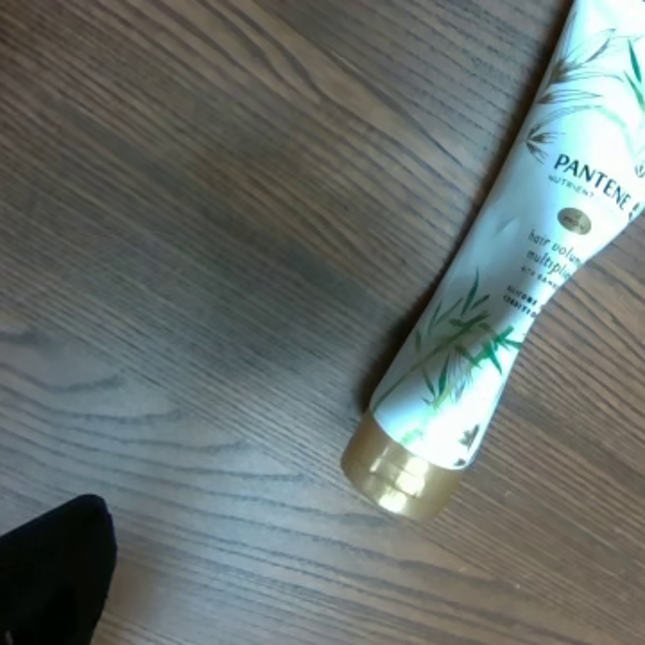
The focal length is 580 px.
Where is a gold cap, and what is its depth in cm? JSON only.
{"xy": [407, 484], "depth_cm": 22.5}
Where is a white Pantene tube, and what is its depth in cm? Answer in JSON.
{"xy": [642, 92], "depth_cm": 20.7}
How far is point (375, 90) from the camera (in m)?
0.23
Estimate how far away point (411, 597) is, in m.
0.31
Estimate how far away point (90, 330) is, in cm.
24.9
